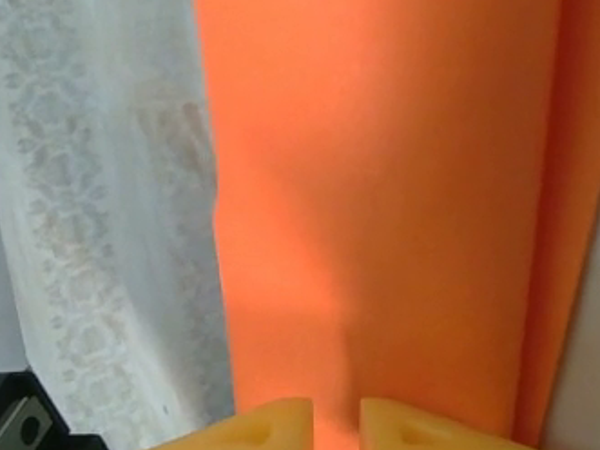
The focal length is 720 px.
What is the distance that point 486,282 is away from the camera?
0.252 ft

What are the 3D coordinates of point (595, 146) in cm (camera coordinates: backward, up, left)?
(-6.3, 0.7, -2.7)

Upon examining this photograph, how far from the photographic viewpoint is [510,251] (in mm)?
74

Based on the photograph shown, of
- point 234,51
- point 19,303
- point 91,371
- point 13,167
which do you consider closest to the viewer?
point 234,51

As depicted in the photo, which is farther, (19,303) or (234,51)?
(19,303)

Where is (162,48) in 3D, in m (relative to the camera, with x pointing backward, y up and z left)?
(-0.159, 0.040, 0.031)

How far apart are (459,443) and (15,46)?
1.045 feet

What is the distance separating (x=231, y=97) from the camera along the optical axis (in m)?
0.094

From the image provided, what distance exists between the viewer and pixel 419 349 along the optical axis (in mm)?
85

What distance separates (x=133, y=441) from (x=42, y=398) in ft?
0.476

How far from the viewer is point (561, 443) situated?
0.256 ft

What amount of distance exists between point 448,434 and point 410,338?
1.2 cm

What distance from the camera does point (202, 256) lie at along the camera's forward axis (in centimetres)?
16.7

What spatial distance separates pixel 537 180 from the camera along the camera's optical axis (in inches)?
2.73

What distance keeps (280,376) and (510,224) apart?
0.045 metres

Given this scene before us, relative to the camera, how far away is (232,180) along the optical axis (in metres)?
0.099

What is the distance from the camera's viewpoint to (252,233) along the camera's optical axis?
3.89 inches

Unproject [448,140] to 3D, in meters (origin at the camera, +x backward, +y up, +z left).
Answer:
(-0.073, 0.009, -0.015)

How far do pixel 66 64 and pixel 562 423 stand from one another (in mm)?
217

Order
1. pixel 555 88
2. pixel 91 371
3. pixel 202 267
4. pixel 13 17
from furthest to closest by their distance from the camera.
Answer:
pixel 91 371, pixel 13 17, pixel 202 267, pixel 555 88

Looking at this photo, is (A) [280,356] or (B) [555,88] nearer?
(B) [555,88]

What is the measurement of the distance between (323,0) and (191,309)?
12.1 cm

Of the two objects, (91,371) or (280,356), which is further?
(91,371)
